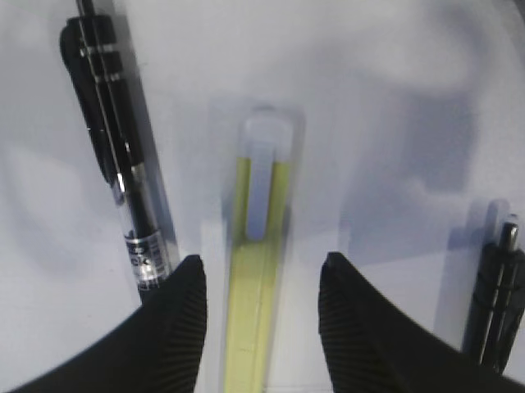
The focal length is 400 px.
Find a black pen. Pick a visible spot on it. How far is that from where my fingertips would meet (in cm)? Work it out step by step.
Where the fingertips would meet: pixel (260, 264), depth ≈ 12.1 cm
Black pen: pixel (88, 38), depth ≈ 10.8 cm
Ahead = object depth − fingertip depth = 10.8 − 12.1 = -1.3 cm
Right of the fingertips ≈ -4.6 cm
Down from the fingertips ≈ -6.3 cm
Distance = √(ahead² + right² + down²) = √((-1.3)² + (-4.6)² + (-6.3)²) = 7.9 cm
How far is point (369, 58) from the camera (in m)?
0.11
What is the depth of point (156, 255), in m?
0.13
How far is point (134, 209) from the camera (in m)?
0.13
